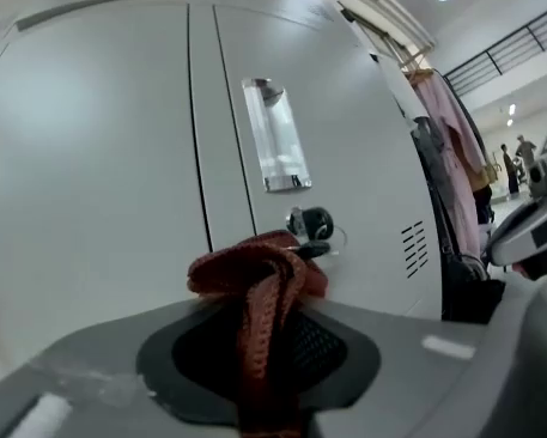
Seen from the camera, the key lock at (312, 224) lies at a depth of 120 millimeters.
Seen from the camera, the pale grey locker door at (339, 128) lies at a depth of 178 millimeters.
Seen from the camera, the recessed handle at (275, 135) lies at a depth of 143 millimeters.
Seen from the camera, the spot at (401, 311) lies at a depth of 195 millimeters.
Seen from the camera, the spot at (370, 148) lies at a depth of 196 millimeters.
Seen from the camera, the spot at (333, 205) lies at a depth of 160 millimeters.
